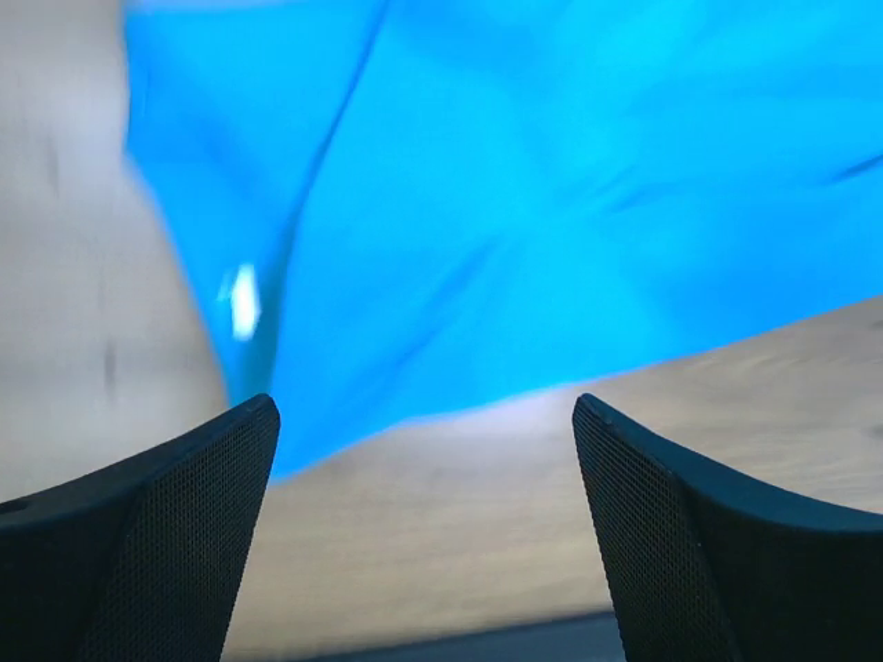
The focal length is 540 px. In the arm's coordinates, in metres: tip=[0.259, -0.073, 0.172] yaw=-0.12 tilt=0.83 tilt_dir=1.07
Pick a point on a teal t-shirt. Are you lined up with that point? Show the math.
Teal t-shirt: at (552, 207)
Spot straight below the gripper: (327, 339)
Error right in the picture ≈ 0.141 m
Error up in the picture ≈ 0.075 m
Picture right, in the arm's axes = (cos(yaw), sin(yaw)) = (cos(-0.12), sin(-0.12)) = (0.993, -0.120)
Picture up, in the arm's axes = (-sin(yaw), cos(yaw)) = (0.120, 0.993)
Move = error right × picture right + error up × picture up = 0.141 × (0.993, -0.120) + 0.075 × (0.120, 0.993) = (0.149, 0.058) m
Goal = tip + move = (0.259, -0.073) + (0.149, 0.058) = (0.408, -0.015) m
Length of the move = √(0.149² + 0.058²) = 0.160 m
Lined up (within 0.02 m)? 0.160 ≥ 0.02, so no
